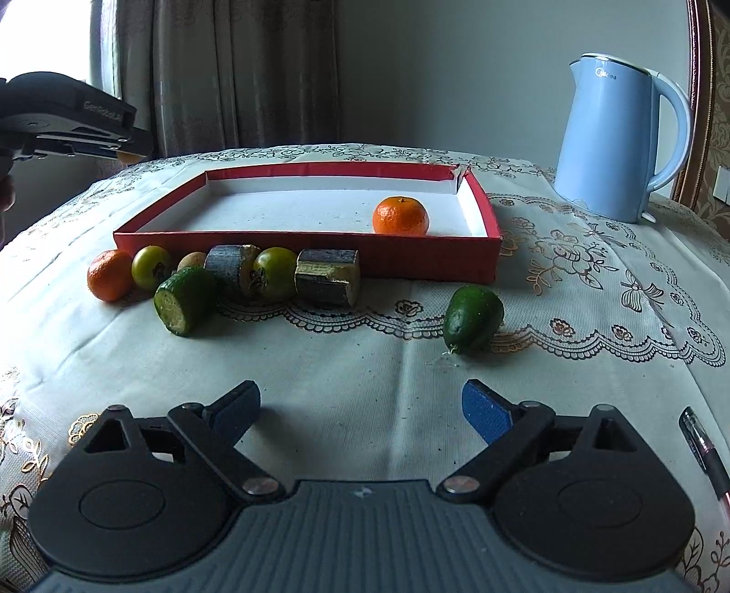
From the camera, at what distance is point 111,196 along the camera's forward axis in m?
0.45

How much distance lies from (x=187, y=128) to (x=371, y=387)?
915mm

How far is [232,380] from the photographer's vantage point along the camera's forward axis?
166 millimetres

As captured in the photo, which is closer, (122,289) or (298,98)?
(122,289)

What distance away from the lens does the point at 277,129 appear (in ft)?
3.43

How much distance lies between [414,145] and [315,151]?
695mm

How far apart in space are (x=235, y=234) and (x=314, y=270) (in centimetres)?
6.8

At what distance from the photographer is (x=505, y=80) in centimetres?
81.1

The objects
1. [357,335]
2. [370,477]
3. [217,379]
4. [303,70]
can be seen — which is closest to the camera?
[370,477]

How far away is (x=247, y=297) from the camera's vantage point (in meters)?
0.21

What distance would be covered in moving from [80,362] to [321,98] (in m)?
1.31

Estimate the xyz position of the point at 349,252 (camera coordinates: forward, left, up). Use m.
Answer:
(0.202, 0.007, 0.030)

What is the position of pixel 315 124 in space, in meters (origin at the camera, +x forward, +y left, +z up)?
(1.201, 0.178, 0.702)

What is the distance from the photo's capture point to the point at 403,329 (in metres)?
0.20

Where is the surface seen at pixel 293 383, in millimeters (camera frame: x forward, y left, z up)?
(165, 34, -40)

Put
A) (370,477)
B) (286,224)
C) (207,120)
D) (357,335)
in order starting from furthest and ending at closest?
(207,120) → (286,224) → (357,335) → (370,477)

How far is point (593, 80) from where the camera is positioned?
302 millimetres

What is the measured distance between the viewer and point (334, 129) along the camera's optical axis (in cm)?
125.3

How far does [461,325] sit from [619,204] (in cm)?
38.0

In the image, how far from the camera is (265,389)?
0.16 metres

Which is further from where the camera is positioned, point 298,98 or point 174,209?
point 298,98

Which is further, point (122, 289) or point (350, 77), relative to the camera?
point (350, 77)

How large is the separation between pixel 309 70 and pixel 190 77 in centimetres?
51.3
